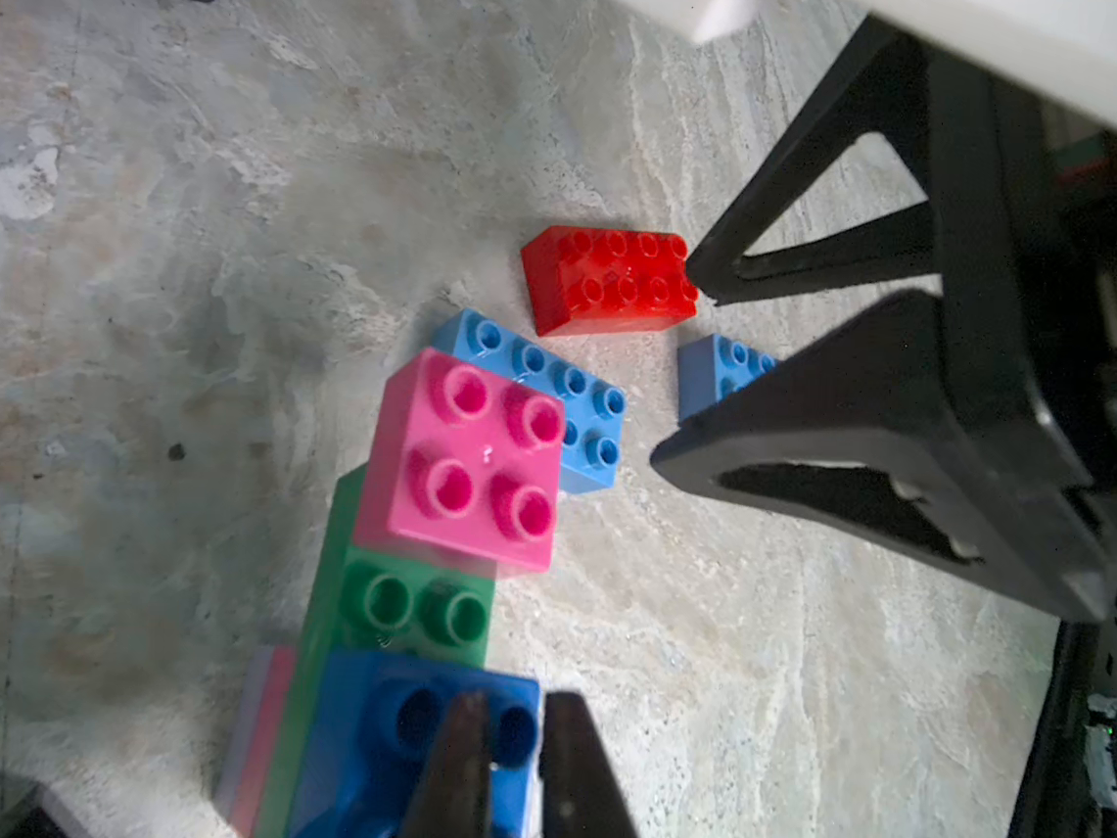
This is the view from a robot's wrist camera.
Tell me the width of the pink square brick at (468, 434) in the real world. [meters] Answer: Around 0.032 meters across.
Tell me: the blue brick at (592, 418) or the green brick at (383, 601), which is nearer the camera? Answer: The green brick is nearer the lens.
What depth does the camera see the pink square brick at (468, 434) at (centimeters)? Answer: Maybe 11.1 centimeters.
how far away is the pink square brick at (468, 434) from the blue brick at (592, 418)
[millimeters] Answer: Looks like 103 millimeters.
